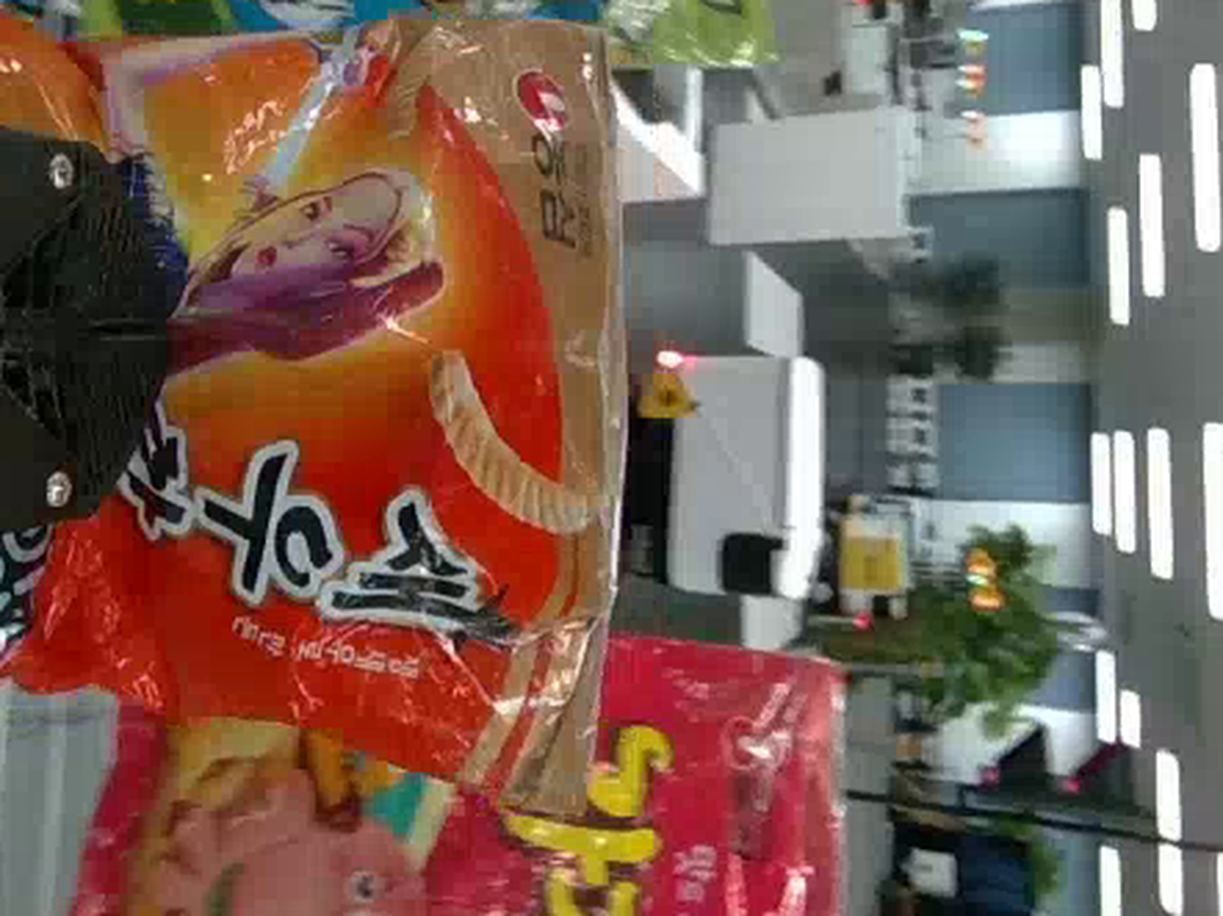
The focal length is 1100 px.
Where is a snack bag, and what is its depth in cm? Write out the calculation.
Location: (258, 856)
Opposite edges: (98, 814), (837, 814)
Size in pixels = 837 - 98 = 739 px
True size: about 23.1 cm
Distance = focal length * true size / size in pixels = 1100 * 23.1 / 739 = 34.4 cm
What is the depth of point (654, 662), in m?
0.350
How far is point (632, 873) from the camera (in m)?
0.316
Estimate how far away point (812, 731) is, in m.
0.348
